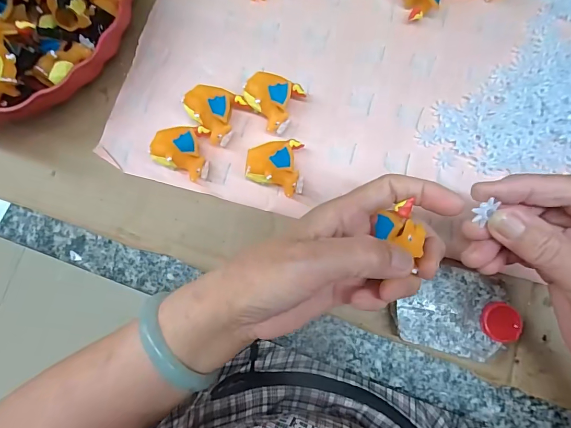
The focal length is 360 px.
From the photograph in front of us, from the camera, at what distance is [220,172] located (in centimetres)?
29.2

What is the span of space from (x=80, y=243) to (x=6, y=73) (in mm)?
133

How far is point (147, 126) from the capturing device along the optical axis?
303 millimetres

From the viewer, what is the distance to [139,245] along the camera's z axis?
291mm

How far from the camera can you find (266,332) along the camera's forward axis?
0.698 ft

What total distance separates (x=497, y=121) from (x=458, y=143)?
1.29 inches

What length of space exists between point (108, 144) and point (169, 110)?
0.192ft

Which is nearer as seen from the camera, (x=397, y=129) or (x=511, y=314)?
(x=511, y=314)

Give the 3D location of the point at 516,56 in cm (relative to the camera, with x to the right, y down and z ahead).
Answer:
(18.9, -12.9, 29.2)

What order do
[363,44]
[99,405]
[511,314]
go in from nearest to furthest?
[99,405], [511,314], [363,44]

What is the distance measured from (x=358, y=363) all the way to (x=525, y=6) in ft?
1.07

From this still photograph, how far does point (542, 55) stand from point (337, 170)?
0.626ft

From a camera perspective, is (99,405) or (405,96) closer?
(99,405)

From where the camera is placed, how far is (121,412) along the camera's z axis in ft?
0.70

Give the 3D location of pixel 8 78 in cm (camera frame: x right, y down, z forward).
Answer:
(-19.2, -9.4, 24.8)

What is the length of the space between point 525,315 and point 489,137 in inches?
5.47

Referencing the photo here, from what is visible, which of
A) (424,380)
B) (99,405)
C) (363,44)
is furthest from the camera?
(363,44)

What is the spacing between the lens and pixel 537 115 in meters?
0.28

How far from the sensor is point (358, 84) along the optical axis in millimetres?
297

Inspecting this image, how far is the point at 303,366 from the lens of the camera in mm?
317

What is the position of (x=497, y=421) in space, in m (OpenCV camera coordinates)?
(0.157, 0.153, 0.264)

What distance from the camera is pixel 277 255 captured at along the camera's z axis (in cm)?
18.0

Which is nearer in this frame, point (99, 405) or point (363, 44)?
point (99, 405)
